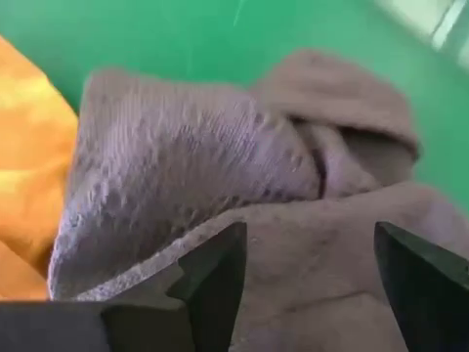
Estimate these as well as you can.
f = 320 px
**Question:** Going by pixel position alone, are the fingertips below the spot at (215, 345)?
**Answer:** No.

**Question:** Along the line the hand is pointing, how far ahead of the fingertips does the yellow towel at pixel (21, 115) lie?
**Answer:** Something like 6.2cm.

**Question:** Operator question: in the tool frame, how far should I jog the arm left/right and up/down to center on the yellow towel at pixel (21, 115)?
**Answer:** It's 14.3cm to the left and 3.2cm up.

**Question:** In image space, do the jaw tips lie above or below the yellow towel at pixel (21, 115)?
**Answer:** The jaw tips appear below the yellow towel at pixel (21, 115) in the photo.

